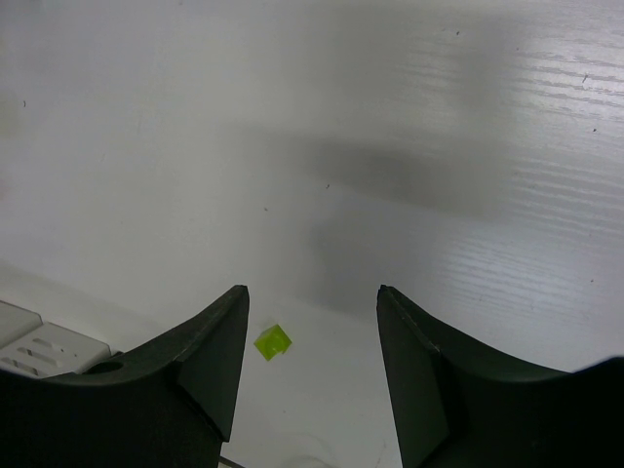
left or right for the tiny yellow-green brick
Left
